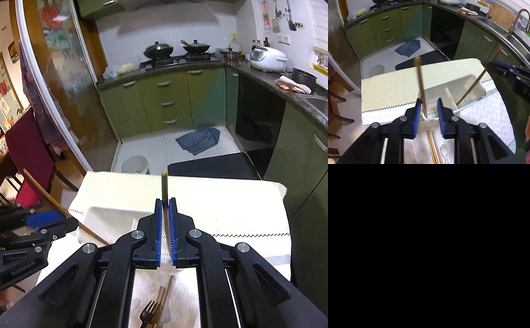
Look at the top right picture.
### Range to the white divided utensil holder at pixel (460, 79)?
(a) 19.6 cm
(b) 36.5 cm
(c) 5.6 cm
(d) 10.5 cm
a

### camera to the yellow cloth at pixel (392, 87) distance pls
(a) 17.5 cm
(b) 34.5 cm
b

### For this photo, is pixel (472, 28) or pixel (493, 29) closer to the camera?
(a) pixel (493, 29)
(b) pixel (472, 28)
a

### What is the depth value of pixel (368, 70)?
(a) 125.3 cm
(b) 236.1 cm
a

### What distance is pixel (416, 16) from the camera at?
(a) 262.6 cm
(b) 124.5 cm
b

### Estimate the real-world distance between the yellow cloth at pixel (392, 87) and the white divided utensil holder at pixel (460, 79).
(a) 26.3 cm
(b) 37.6 cm
a

### Which one is deeper in the image, pixel (410, 147) or pixel (400, 9)?
(a) pixel (400, 9)
(b) pixel (410, 147)
a

### I'd like the distance from the camera to pixel (499, 97).
(a) 68.8 cm
(b) 141.3 cm
(c) 33.5 cm
c

